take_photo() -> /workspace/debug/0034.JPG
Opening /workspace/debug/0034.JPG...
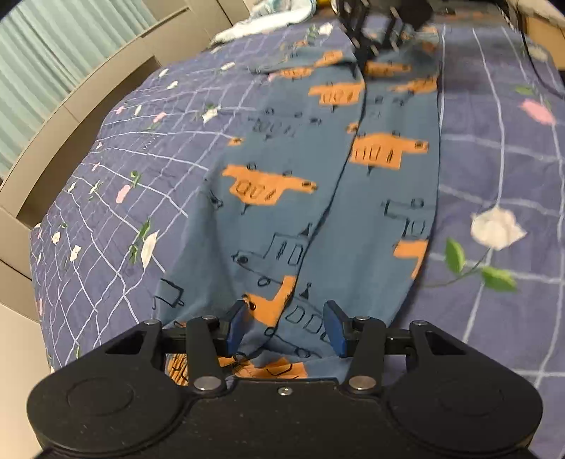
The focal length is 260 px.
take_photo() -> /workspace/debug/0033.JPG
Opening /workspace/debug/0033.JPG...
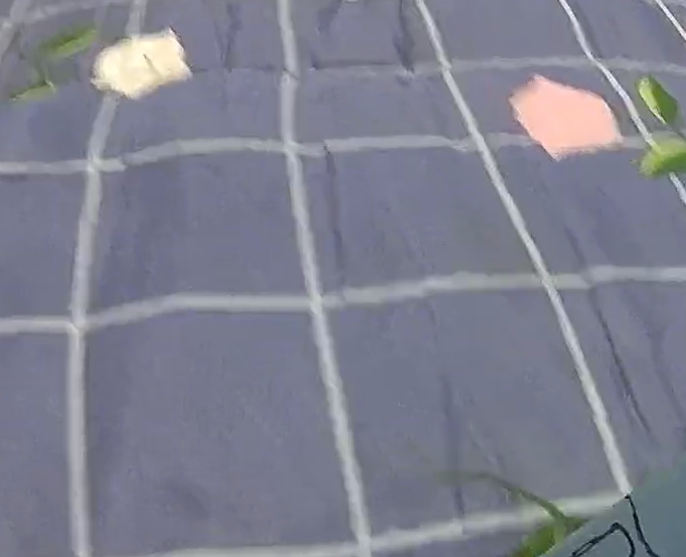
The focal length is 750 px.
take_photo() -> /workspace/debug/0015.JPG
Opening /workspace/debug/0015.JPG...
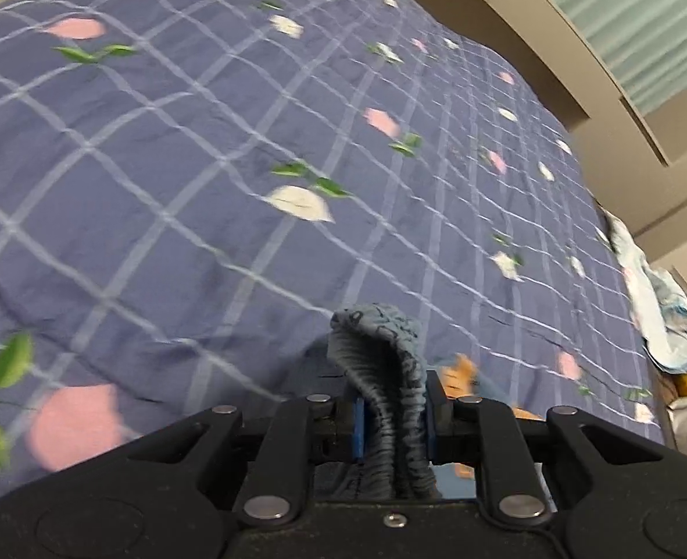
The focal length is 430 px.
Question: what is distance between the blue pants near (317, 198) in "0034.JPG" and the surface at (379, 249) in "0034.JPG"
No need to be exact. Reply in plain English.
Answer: Around 75 mm, point to point.

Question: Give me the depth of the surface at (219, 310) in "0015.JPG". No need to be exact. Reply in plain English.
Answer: It's roughly 239 mm from the lens.

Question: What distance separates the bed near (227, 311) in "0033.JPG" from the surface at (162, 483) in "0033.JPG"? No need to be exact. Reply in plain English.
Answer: About 54 mm apart.

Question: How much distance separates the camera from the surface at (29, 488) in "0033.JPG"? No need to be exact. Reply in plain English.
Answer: Approximately 170 mm.

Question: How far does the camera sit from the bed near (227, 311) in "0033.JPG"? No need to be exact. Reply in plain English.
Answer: About 208 mm.

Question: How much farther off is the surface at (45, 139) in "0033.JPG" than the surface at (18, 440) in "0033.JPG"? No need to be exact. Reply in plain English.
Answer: The surface at (45, 139) in "0033.JPG" sits 84 mm further back.

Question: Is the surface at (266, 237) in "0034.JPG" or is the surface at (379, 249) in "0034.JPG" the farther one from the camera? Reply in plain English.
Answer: My answer is the surface at (266, 237) in "0034.JPG".

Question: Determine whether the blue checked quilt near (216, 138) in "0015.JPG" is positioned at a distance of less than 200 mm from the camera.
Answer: No

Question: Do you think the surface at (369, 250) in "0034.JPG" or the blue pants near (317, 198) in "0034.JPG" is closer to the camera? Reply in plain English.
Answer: The surface at (369, 250) in "0034.JPG" is closest.

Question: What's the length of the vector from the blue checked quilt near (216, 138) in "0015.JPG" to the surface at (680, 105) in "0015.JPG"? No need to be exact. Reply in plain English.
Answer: Somewhere around 2423 mm.

